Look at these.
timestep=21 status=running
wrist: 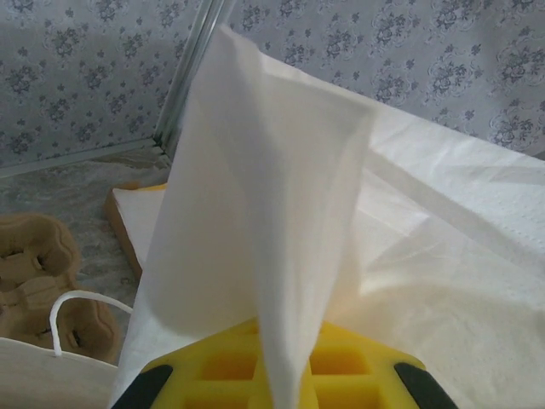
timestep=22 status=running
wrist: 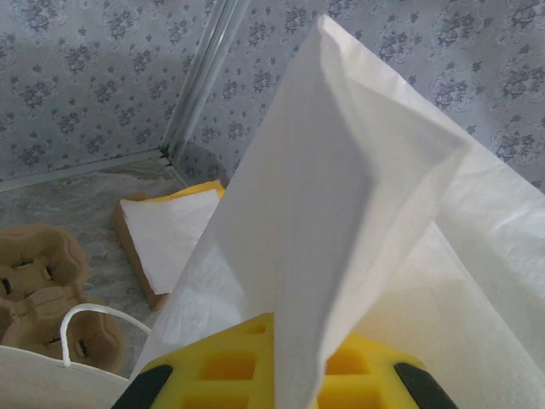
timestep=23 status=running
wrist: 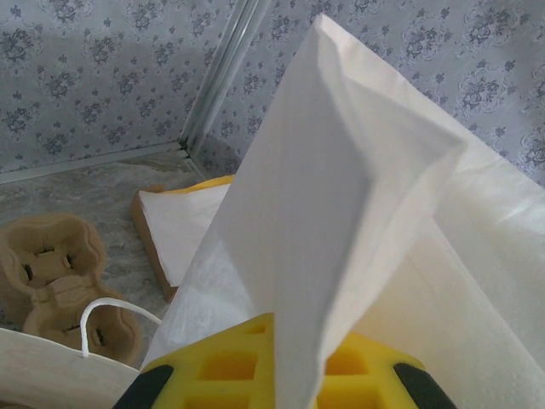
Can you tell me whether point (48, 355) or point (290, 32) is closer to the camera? Of point (48, 355) and point (290, 32), the lower depth value goes to point (48, 355).
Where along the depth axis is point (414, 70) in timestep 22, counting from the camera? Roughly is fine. From the lens, point (414, 70) in timestep 22 is about 51 centimetres away.
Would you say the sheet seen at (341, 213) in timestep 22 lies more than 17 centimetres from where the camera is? no
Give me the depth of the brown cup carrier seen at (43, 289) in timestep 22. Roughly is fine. The brown cup carrier seen at (43, 289) in timestep 22 appears at a camera distance of 38 centimetres.
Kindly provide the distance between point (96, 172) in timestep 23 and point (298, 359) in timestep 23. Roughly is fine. Going straight from point (96, 172) in timestep 23 to point (298, 359) in timestep 23 covers 70 centimetres.
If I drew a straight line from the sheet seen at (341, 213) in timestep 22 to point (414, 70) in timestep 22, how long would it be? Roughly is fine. The sheet seen at (341, 213) in timestep 22 and point (414, 70) in timestep 22 are 52 centimetres apart.
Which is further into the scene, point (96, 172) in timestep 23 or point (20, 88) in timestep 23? In terms of distance to the camera, between point (96, 172) in timestep 23 and point (20, 88) in timestep 23 the larger belongs to point (96, 172) in timestep 23.
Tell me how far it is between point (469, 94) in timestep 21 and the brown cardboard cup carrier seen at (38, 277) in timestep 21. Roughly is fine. Straight-line distance, point (469, 94) in timestep 21 to the brown cardboard cup carrier seen at (38, 277) in timestep 21: 60 centimetres.
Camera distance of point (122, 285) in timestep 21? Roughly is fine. In camera coordinates, point (122, 285) in timestep 21 has a depth of 55 centimetres.
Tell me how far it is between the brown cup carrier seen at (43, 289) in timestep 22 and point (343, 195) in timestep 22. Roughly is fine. Between the brown cup carrier seen at (43, 289) in timestep 22 and point (343, 195) in timestep 22, the distance is 42 centimetres.
